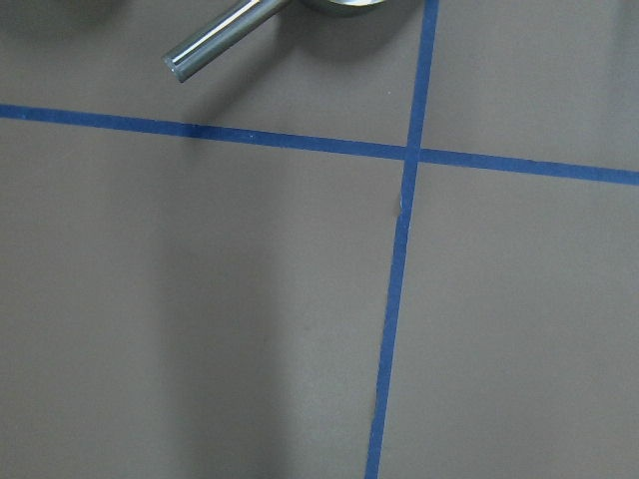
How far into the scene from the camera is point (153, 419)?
0.359 meters

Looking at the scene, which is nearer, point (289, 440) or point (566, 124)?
point (566, 124)

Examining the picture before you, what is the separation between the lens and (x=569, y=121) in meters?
0.334

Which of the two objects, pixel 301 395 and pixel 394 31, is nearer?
pixel 394 31

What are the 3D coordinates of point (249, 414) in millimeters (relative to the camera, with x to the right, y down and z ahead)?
(-56, 137, 358)

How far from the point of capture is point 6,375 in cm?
35.8

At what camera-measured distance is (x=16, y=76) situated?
1.103 feet

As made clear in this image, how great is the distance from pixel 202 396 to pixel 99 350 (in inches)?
3.40

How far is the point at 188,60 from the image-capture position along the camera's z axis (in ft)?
0.906

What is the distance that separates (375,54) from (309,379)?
0.809ft

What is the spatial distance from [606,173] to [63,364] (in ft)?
1.422

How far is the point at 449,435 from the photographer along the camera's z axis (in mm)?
357

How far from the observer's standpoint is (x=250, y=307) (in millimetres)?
350

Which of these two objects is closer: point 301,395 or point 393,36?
point 393,36

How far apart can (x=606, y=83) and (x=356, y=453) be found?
0.332 metres

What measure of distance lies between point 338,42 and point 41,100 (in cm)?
22.1

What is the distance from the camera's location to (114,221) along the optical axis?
1.133ft

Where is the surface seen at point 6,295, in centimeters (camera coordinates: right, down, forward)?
(-24.0, 4.4, 35.2)

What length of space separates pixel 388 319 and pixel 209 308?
0.136m

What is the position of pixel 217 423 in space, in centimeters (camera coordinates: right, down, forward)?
(-8.1, 14.4, 35.9)

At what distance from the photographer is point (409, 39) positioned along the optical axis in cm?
33.0
